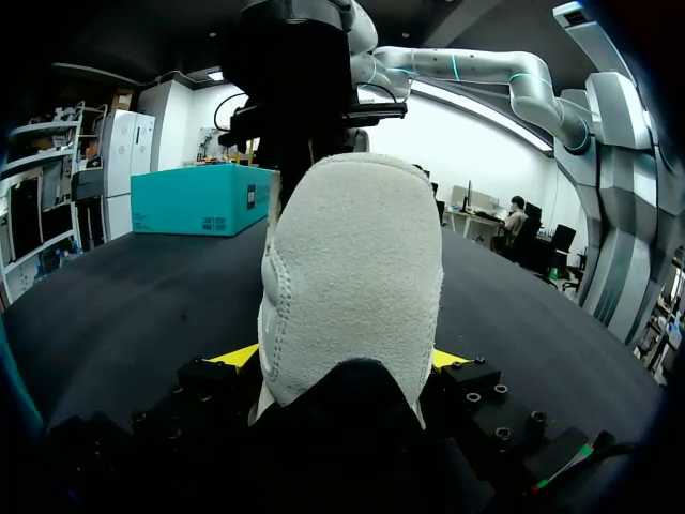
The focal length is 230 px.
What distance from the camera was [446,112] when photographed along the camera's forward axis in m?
2.69

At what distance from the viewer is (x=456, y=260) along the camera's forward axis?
40.9cm

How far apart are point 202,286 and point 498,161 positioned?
4357 millimetres

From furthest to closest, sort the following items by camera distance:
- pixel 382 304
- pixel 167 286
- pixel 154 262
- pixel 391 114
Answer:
pixel 154 262, pixel 167 286, pixel 391 114, pixel 382 304

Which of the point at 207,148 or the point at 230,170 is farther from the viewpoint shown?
the point at 207,148

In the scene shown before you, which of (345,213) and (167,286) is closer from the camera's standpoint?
(345,213)

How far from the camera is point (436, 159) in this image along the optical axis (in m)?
2.94

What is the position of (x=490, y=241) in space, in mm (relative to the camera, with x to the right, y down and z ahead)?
(2299, -319, 2900)

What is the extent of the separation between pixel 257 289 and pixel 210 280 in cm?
6.3

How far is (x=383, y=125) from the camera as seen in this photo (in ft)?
9.09

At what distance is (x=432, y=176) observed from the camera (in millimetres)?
3030

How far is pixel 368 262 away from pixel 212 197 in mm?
412

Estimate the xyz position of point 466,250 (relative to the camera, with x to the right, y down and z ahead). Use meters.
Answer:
(0.323, -0.032, 0.516)

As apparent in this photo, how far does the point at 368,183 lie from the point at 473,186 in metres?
3.92

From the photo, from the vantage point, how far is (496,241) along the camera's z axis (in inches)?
106.98

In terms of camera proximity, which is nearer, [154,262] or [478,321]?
[478,321]

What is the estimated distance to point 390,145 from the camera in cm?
286.3

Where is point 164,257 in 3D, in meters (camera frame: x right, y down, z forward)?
(-0.269, -0.007, 0.269)

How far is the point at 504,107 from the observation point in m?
2.26

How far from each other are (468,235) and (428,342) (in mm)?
3481

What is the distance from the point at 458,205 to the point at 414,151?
3.427ft

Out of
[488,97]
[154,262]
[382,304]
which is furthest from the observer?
[488,97]

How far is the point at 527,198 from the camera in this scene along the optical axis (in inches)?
123.94
